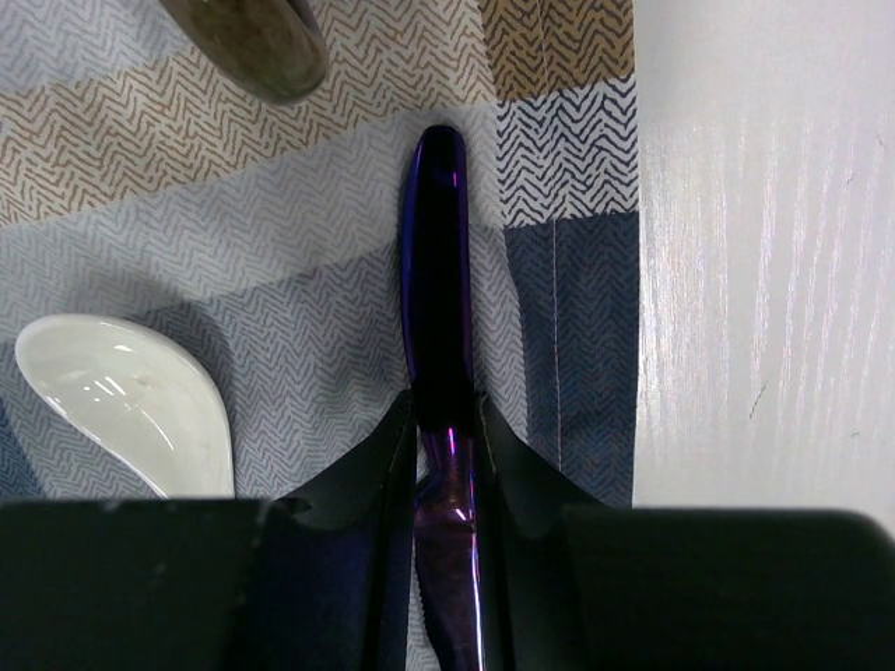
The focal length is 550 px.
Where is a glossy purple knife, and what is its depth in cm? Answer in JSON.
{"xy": [437, 311], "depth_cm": 13.2}
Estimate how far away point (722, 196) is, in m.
0.121
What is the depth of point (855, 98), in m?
0.111
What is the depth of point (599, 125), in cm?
11.4
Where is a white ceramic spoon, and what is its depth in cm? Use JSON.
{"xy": [126, 385], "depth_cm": 13.4}
